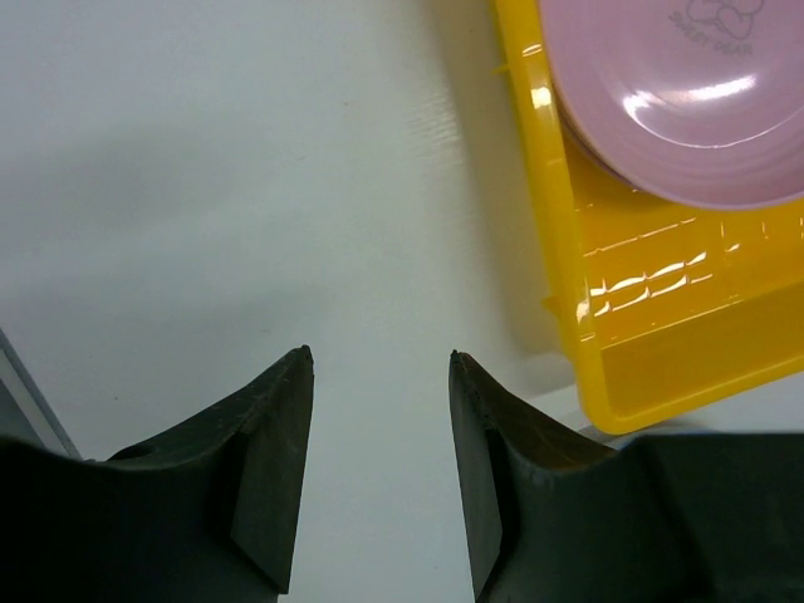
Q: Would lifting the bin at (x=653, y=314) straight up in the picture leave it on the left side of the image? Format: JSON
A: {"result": "no"}
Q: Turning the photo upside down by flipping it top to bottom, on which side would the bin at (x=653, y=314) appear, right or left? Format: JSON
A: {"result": "right"}
